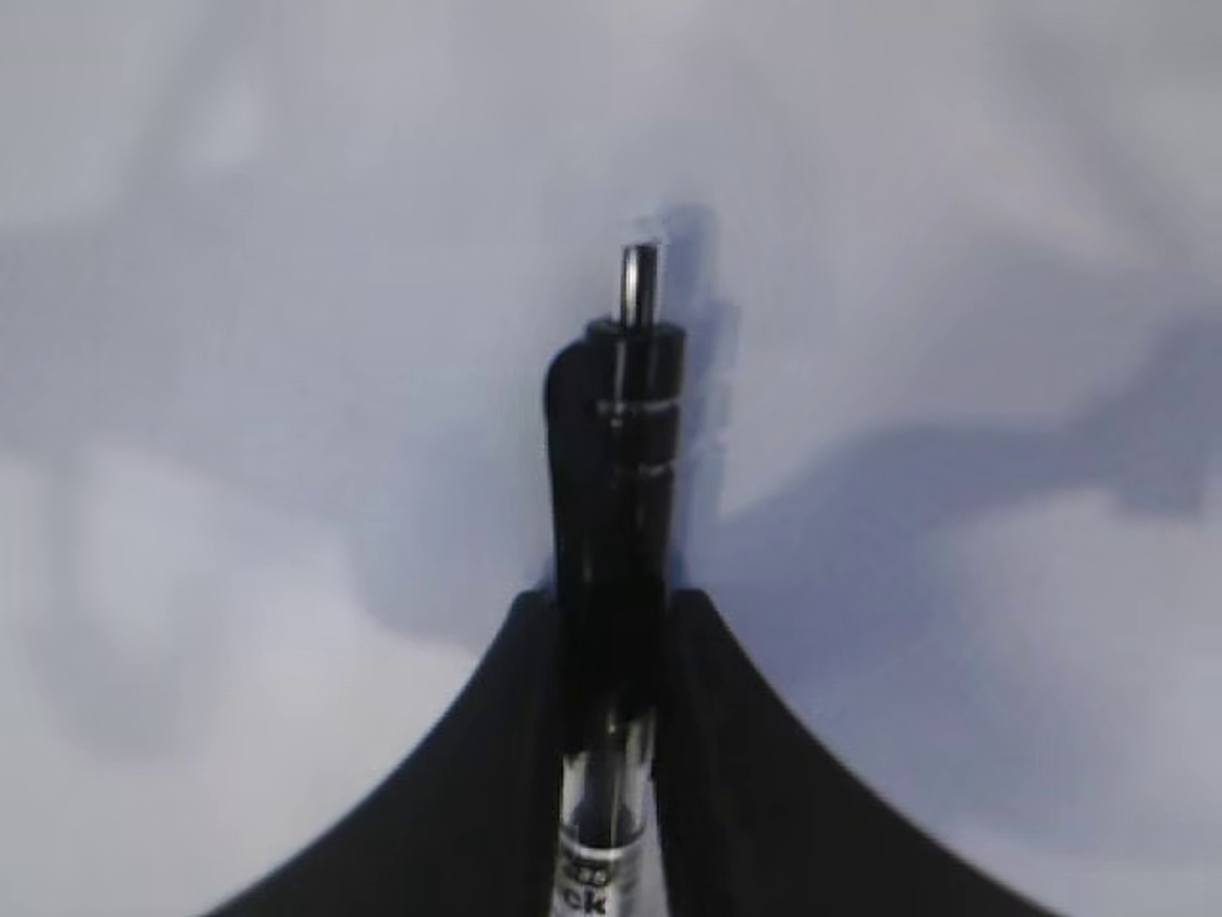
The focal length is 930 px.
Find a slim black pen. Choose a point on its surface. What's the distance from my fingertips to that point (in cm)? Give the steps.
Where the fingertips would meet: at (605, 618), depth ≈ 12.1 cm
Slim black pen: at (613, 386), depth ≈ 9.9 cm
Forward = object depth − fingertip depth = 9.9 − 12.1 = -2.2 cm
Right of the fingertips ≈ 0.1 cm
Down from the fingertips ≈ -2.9 cm
Distance = √(forward² + right² + down²) = √((-2.2)² + 0.1² + (-2.9)²) = 3.6 cm
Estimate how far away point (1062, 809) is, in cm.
12.7
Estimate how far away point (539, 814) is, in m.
0.081
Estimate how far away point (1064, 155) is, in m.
0.105
